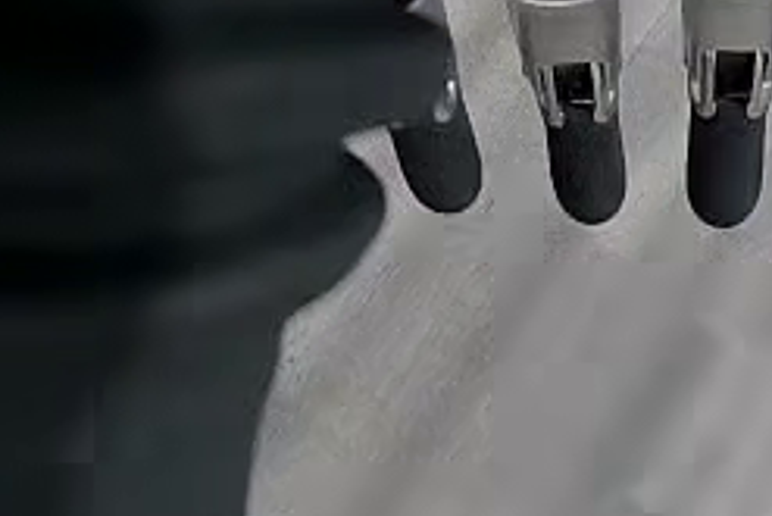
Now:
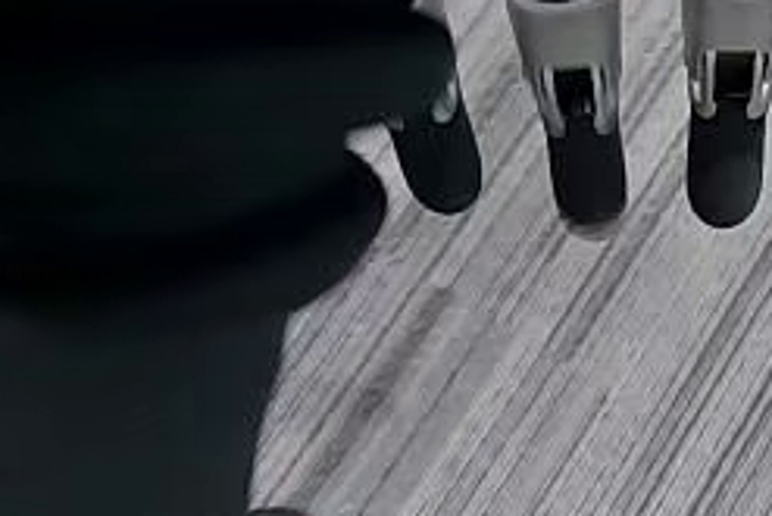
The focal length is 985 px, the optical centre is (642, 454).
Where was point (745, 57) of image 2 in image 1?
on the gripper
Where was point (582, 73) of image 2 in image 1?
on the gripper
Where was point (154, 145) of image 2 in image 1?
on the gripper
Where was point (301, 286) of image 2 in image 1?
on the gripper
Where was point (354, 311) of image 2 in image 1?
out of view
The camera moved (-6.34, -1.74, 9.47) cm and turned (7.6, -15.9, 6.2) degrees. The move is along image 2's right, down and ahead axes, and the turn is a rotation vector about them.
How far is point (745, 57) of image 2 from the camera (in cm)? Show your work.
Same point in image 1: it moves with the camera, so can't triangulate
Depth by eye ≈ 15.6 cm
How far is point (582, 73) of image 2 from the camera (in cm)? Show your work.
Same point in image 1: it moves with the camera, so can't triangulate
Depth by eye ≈ 16.6 cm
